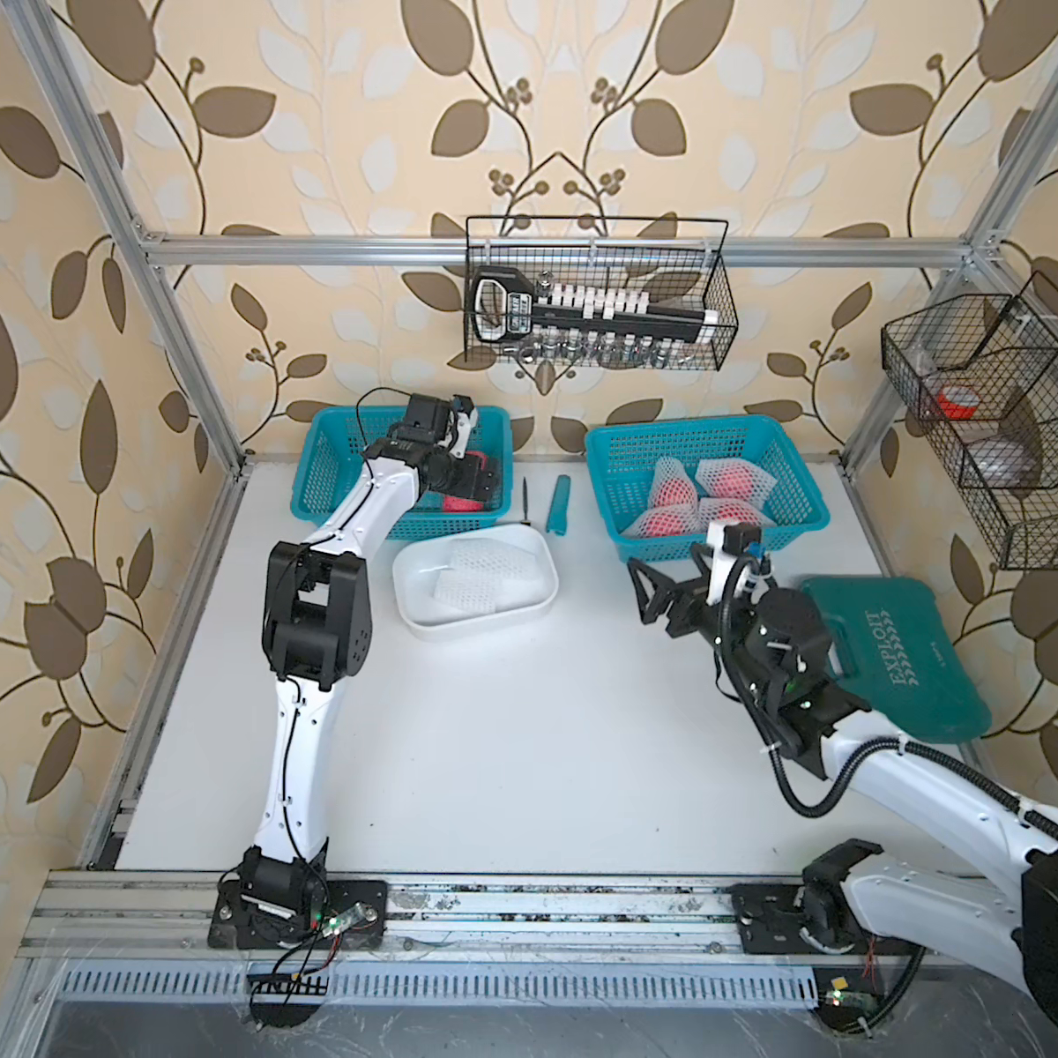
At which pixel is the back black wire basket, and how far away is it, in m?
(541, 289), 0.819 m
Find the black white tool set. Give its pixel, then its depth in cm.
(506, 305), 85.1 cm
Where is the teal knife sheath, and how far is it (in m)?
(555, 522), 1.140 m
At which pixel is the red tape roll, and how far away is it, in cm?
(955, 403), 82.5 cm
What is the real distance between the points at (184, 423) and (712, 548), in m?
0.910
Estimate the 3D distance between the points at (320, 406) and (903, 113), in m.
0.951
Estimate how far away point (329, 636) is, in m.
0.623
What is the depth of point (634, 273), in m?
0.954
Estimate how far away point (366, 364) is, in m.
1.103
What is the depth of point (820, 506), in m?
1.025
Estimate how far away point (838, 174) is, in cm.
86.6
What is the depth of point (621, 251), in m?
0.919
